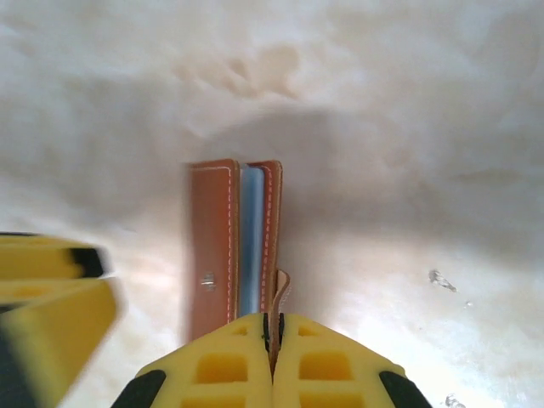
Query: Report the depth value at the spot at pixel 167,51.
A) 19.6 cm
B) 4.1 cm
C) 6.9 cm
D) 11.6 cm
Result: A
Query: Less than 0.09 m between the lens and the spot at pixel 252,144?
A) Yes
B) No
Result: B
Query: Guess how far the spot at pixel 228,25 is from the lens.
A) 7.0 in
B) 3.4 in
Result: A
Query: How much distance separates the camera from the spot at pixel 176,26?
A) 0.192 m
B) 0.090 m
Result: A
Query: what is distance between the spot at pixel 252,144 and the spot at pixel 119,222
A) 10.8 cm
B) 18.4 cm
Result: A
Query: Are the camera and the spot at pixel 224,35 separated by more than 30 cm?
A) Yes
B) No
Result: B
